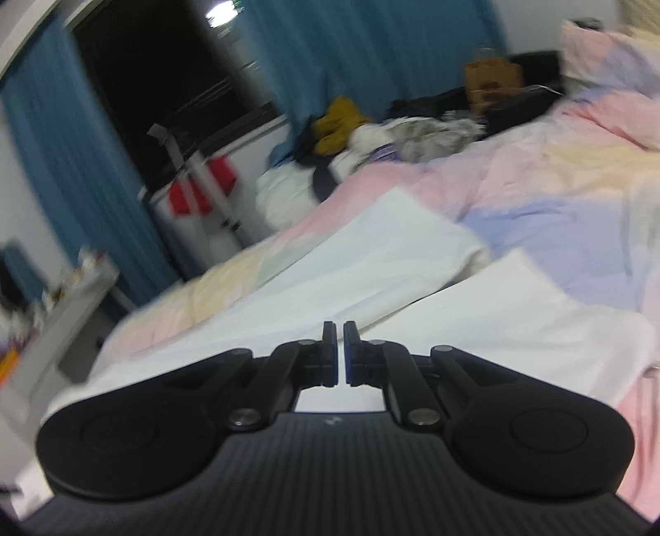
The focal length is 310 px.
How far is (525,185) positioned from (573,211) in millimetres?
112

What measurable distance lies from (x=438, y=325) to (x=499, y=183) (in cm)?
33.2

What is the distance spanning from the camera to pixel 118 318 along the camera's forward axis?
190.3cm

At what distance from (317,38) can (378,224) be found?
1418 millimetres

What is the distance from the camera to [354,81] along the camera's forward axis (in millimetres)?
1474

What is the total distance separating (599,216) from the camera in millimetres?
326

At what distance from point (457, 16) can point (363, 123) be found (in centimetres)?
106.7

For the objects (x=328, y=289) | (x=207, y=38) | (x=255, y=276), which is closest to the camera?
(x=328, y=289)

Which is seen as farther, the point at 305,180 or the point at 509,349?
the point at 305,180

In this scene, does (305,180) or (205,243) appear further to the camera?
(205,243)

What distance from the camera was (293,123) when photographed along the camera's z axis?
4.726 feet

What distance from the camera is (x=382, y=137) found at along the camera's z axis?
1.126 meters

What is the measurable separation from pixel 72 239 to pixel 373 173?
218.4cm

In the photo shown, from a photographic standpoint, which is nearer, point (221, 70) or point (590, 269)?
point (590, 269)

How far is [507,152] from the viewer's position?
55.7cm

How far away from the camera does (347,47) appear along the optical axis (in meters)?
1.371

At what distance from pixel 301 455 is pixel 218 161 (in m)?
1.752

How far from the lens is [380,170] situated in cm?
65.2

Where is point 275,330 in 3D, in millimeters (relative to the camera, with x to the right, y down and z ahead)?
(-86, 102, 425)

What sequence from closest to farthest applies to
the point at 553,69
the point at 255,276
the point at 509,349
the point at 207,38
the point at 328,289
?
the point at 509,349 → the point at 328,289 → the point at 255,276 → the point at 553,69 → the point at 207,38

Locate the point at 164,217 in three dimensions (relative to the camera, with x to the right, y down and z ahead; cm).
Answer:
(-106.3, -25.9, 168.5)

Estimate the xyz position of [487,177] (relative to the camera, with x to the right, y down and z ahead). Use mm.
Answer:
(286, -153, 516)

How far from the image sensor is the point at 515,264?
33.1cm
